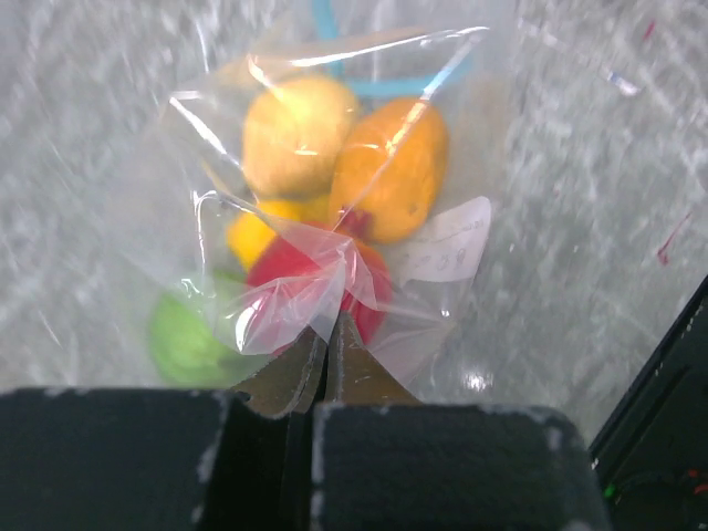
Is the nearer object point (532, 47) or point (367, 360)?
point (367, 360)

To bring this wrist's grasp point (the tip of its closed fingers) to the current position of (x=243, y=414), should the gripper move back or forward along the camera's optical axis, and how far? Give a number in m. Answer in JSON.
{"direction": "back", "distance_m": 0.109}

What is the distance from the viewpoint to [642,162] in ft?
1.01

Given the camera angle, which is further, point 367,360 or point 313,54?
point 313,54

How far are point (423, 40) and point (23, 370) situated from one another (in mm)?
400

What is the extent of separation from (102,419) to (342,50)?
1.171 feet

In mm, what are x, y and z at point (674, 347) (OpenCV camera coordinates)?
(218, 54, 290)

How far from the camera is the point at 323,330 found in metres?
0.12

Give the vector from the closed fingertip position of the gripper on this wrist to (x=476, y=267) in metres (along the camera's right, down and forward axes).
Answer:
(0.093, -0.019, 0.155)

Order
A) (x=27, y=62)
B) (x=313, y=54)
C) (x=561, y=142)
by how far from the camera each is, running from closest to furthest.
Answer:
1. (x=561, y=142)
2. (x=313, y=54)
3. (x=27, y=62)

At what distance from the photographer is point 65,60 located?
36.1cm

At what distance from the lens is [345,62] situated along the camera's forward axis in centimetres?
33.6

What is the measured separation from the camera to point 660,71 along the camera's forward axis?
0.32 m

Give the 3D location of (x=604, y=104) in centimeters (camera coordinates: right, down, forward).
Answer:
(18.6, -12.1, 31.6)

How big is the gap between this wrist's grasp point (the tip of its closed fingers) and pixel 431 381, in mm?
176

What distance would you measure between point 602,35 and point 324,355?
1.157 ft

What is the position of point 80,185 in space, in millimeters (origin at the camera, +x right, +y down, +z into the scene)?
(-219, -67, 345)

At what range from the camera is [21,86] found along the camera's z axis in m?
0.36

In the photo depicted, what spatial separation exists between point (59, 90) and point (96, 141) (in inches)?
2.34

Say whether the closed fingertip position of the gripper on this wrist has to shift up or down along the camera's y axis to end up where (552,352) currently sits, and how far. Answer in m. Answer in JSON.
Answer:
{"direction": "down", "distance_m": 0.040}

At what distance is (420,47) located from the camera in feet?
1.09

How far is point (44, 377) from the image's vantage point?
0.33 meters

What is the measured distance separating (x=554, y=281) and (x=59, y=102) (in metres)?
0.42

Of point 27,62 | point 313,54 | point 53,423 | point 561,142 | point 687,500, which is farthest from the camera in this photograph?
point 27,62

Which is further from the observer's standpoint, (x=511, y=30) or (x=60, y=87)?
(x=60, y=87)

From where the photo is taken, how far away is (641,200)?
0.30 metres

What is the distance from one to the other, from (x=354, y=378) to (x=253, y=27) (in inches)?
13.82
